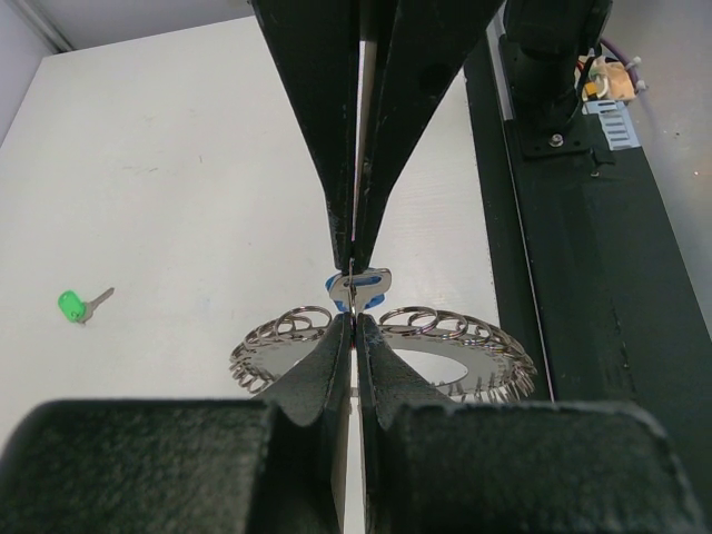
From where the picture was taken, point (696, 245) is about forty centimetres away.
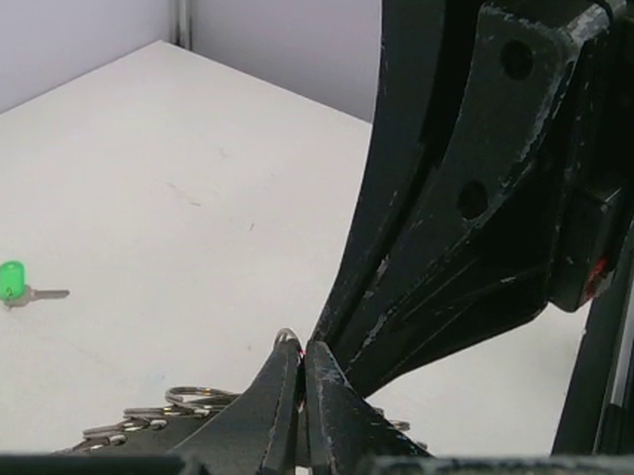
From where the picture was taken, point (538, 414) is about forty-nine centimetres away.
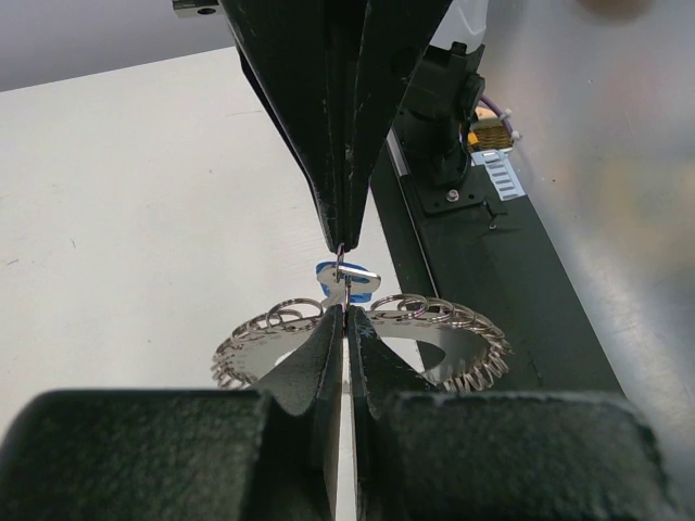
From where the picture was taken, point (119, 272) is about forty-six centimetres away.
